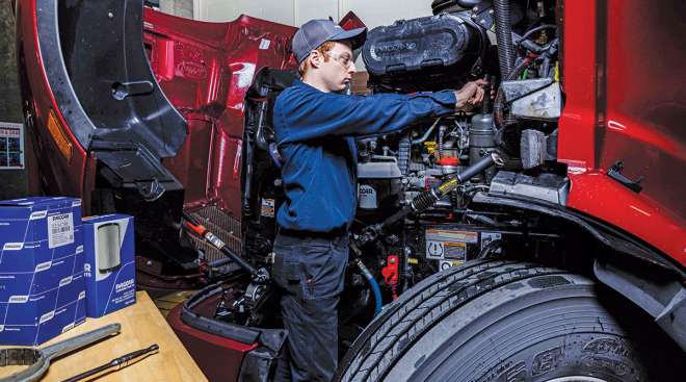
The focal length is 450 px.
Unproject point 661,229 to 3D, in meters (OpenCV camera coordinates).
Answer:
(0.74, 0.09, 1.05)

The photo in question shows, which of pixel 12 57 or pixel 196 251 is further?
pixel 12 57

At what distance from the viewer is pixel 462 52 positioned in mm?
2180

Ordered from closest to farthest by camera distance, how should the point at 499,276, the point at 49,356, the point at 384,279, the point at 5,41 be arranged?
the point at 49,356 < the point at 499,276 < the point at 384,279 < the point at 5,41

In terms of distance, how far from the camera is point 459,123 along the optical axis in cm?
240

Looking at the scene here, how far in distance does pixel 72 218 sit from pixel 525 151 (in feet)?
4.14

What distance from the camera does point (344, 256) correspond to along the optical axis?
6.16 feet

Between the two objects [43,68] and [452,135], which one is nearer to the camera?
[43,68]

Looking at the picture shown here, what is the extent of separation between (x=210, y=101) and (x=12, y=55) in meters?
1.51

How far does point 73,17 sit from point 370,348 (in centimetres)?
200

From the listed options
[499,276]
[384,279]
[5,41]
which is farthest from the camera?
[5,41]

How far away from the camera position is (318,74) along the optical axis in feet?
6.14

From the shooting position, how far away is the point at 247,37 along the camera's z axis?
3.87 meters

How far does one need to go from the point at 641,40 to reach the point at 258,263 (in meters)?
2.21

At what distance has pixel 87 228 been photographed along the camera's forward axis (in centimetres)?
129

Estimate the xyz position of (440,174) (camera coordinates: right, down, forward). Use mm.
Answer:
(525, -90, 2443)

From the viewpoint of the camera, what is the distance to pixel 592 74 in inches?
44.1

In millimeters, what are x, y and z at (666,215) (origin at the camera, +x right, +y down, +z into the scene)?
(758, 58, 1060)

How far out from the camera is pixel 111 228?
1365 millimetres

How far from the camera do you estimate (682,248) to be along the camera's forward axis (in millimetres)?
1038

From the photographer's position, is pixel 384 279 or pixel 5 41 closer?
pixel 384 279

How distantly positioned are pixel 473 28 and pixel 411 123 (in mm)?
911

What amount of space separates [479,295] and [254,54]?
125 inches
